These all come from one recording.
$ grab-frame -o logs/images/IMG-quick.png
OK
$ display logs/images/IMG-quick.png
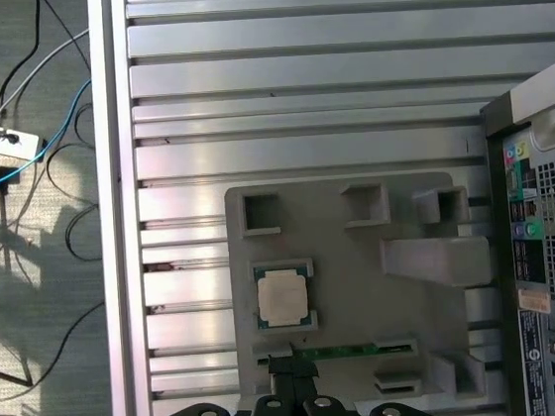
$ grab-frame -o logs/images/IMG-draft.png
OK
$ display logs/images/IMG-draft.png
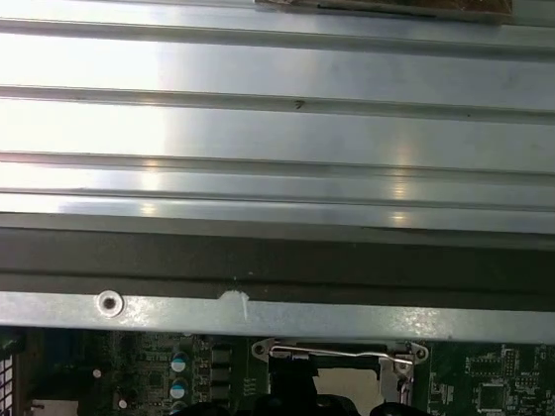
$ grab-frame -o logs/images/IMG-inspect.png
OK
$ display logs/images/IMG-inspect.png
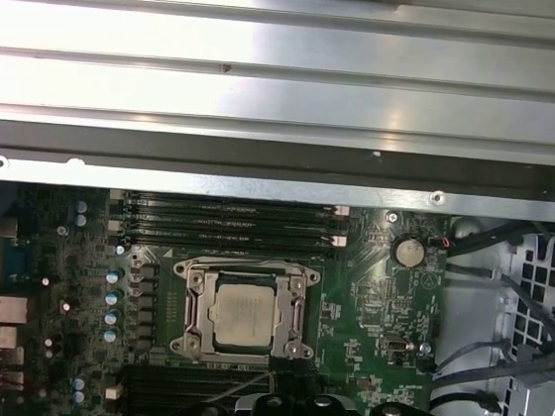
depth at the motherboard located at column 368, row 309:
11 inches
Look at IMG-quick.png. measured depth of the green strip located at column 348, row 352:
14 inches
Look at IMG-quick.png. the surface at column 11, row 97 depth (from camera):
47 inches
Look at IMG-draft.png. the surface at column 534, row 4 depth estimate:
10 inches
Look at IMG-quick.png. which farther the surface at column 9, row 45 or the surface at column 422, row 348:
the surface at column 9, row 45
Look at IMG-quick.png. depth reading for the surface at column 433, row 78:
15 inches
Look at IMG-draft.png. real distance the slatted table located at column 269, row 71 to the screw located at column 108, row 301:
8 inches
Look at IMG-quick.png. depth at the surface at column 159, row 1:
15 inches
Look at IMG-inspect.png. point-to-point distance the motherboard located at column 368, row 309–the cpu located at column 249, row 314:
3 inches
